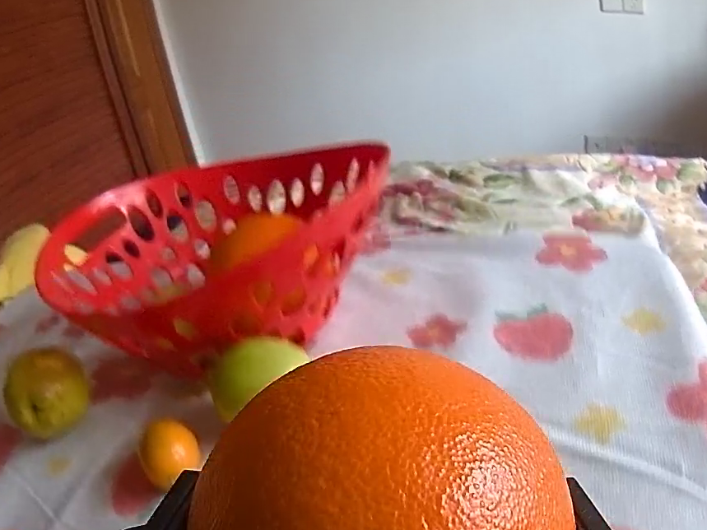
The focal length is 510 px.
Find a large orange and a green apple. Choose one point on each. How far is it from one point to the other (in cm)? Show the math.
Large orange: at (383, 513), depth ≈ 6.4 cm
Green apple: at (251, 364), depth ≈ 24.0 cm
Gap across the image ≈ 6.3 cm
Depth gap = 24.0 - 6.4 = 17.6 cm
Straight-line distance = √(gap across the image² + depth gap²) = √(6.3² + 17.6²) = 18.7 cm
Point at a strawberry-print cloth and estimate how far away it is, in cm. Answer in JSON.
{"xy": [585, 320], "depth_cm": 29.3}
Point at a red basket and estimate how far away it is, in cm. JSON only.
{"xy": [146, 234], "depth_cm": 38.2}
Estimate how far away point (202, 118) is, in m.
2.181
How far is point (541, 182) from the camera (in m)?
1.116
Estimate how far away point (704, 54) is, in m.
1.420
